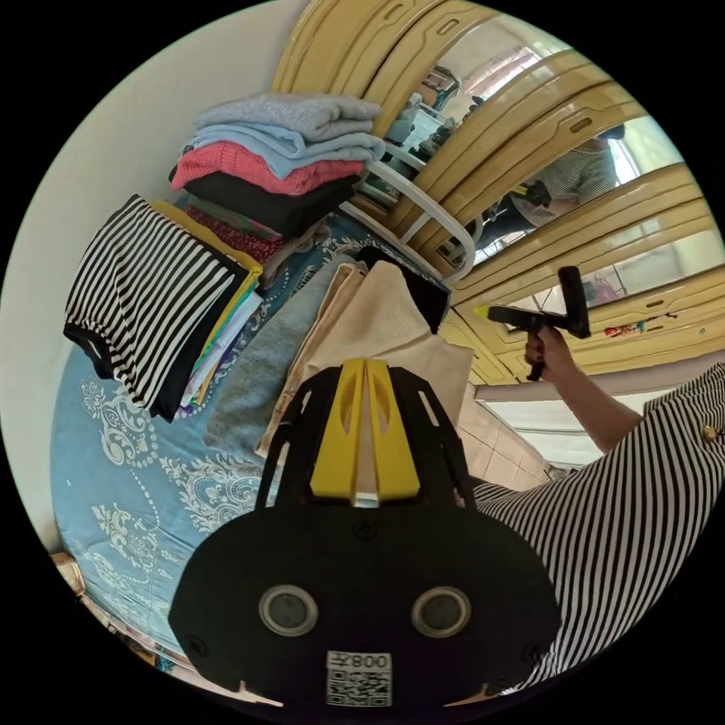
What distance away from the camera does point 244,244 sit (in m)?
0.441

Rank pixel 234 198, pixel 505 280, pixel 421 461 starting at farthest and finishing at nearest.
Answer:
pixel 505 280, pixel 234 198, pixel 421 461

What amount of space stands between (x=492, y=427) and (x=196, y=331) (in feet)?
8.322

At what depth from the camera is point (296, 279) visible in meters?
0.615

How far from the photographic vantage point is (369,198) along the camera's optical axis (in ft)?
2.110

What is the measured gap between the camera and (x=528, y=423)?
5.935ft

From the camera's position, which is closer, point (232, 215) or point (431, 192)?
point (232, 215)

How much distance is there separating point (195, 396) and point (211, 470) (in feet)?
0.807

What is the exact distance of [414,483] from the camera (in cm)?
6.3

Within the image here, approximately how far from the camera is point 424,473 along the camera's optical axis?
0.066m

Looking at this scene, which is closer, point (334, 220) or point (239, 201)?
point (239, 201)

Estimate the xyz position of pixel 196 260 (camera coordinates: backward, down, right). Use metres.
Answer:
(-0.292, -0.206, -0.320)

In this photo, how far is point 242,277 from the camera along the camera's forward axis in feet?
1.151

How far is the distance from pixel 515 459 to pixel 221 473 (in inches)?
124.14

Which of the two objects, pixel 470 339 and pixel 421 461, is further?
pixel 470 339

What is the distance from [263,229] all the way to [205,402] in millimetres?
510

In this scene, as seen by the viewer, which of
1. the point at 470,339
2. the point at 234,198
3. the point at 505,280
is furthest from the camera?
the point at 470,339

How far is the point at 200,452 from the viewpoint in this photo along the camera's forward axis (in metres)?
0.505

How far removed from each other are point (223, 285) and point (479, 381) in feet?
6.383

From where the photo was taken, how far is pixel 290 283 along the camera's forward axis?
0.608 m

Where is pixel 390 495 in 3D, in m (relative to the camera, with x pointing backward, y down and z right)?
(-0.062, 0.041, 0.008)

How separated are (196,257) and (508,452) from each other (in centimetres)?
312.4

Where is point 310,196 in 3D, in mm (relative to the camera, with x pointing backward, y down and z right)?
(-363, -377, -121)
